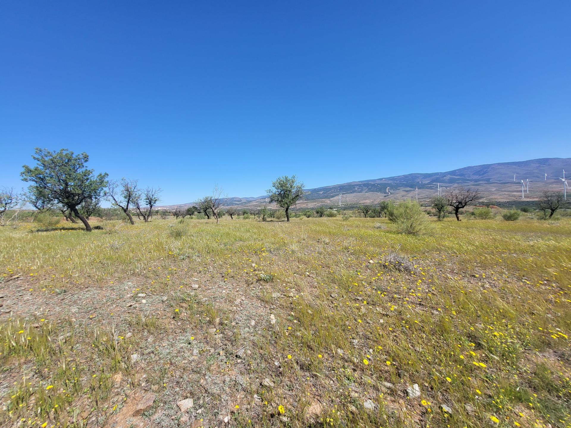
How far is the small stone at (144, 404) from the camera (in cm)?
229.7
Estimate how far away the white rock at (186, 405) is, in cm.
231.4
